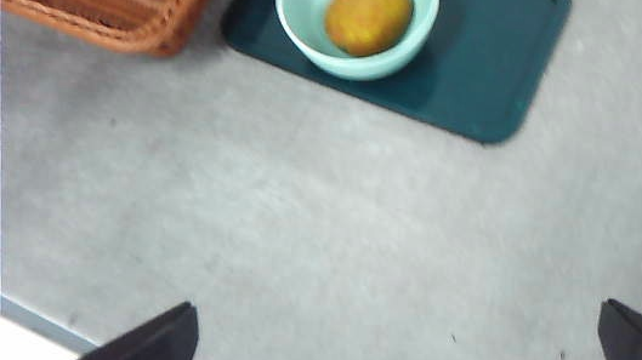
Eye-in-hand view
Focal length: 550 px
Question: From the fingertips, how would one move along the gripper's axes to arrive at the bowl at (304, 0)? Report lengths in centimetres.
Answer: left by 7.4 / up by 5.3 / forward by 34.9

